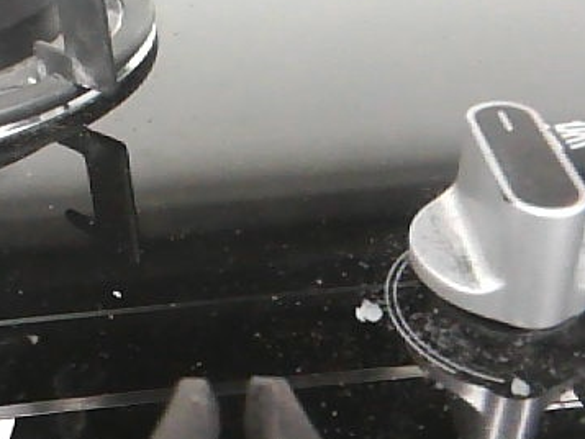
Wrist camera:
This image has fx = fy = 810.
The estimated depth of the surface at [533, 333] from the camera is 6.8 in.
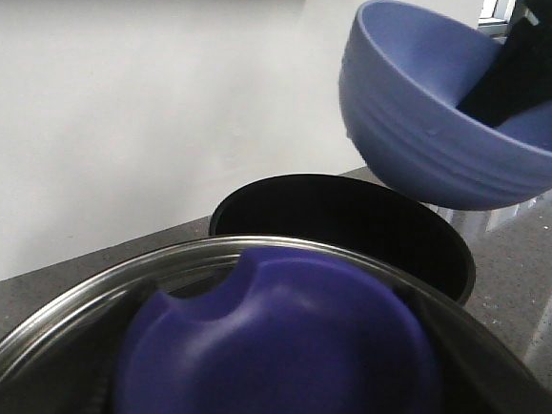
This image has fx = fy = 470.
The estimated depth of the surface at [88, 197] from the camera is 18.1 in.
